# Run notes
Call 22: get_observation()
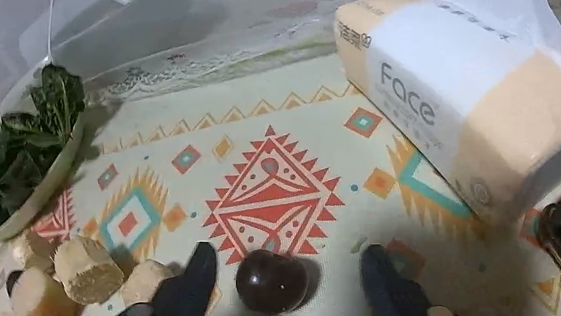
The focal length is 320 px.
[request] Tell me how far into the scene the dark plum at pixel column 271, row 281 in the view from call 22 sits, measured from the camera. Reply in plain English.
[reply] 11.4 cm or so.
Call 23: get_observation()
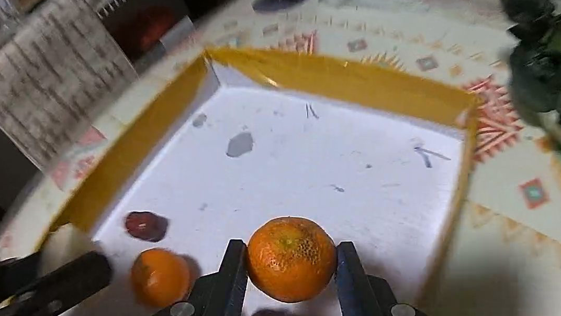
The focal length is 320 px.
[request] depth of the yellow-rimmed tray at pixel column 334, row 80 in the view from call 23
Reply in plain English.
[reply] 22.4 cm or so.
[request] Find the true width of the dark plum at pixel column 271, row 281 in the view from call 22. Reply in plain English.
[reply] I'd estimate 2.8 cm.
